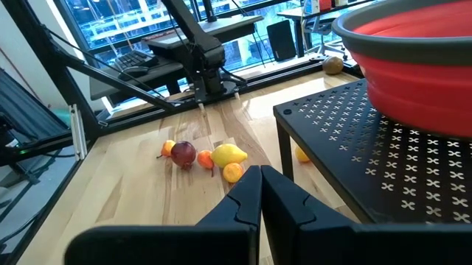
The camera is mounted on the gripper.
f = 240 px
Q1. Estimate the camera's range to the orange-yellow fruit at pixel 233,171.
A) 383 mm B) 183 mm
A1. A

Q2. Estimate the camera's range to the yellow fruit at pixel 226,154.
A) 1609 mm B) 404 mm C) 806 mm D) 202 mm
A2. B

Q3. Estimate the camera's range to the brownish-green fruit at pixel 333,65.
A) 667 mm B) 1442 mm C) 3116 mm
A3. A

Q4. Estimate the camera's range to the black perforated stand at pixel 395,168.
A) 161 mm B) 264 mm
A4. A

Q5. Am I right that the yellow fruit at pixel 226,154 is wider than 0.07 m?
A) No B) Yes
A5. A

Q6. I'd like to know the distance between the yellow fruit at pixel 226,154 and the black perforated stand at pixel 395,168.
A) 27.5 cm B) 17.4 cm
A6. A

